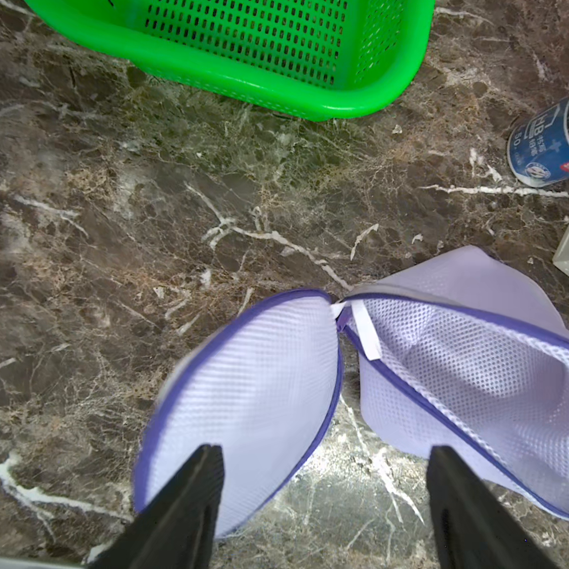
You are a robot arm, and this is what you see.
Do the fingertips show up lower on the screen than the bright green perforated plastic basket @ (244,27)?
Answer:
Yes.
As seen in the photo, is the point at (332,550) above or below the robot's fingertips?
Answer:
In the photo, the point at (332,550) is below the robot's fingertips.
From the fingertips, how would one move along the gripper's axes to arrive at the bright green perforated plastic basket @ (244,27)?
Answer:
Looks like 72 mm to the left, 135 mm up and 302 mm forward.
